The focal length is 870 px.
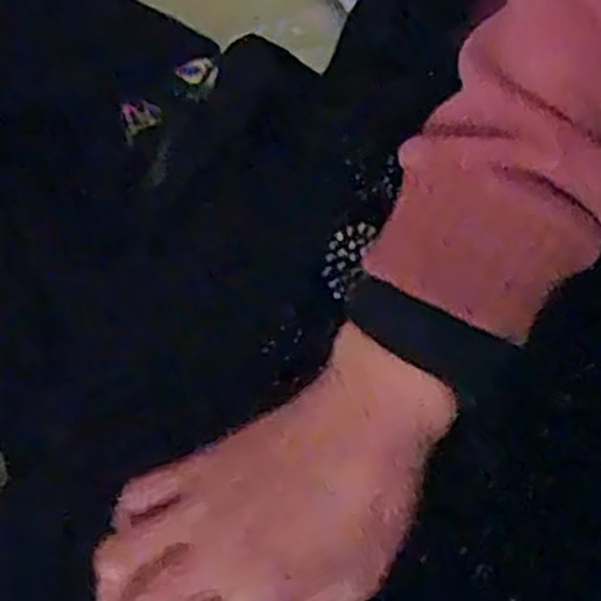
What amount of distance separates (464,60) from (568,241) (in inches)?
3.19

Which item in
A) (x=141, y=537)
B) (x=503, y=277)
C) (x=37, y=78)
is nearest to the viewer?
(x=503, y=277)

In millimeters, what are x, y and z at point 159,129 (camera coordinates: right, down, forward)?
(-73, -94, 488)

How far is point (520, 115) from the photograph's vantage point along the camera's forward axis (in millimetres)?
297

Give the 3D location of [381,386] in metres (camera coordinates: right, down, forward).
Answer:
(0.031, 0.031, 0.326)

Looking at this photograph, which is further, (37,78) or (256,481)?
(37,78)

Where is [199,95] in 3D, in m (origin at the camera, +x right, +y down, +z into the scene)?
(-0.054, -0.115, 0.495)

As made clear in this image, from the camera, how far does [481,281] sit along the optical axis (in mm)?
306

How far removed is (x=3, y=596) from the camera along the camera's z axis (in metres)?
0.407

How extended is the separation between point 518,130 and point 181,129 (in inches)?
9.40

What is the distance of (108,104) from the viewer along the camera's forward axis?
19.25 inches

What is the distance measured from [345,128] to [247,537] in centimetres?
23.9

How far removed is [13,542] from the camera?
416mm

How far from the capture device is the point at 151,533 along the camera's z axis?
1.136 ft

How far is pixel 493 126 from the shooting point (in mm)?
302

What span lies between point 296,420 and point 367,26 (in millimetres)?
368

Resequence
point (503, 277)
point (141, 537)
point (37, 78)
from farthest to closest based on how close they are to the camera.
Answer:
point (37, 78)
point (141, 537)
point (503, 277)

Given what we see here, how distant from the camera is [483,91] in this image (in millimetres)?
306

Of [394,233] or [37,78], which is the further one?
[37,78]

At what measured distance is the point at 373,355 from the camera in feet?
1.075

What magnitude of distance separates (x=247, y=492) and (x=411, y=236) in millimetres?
110

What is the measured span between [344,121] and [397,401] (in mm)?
208
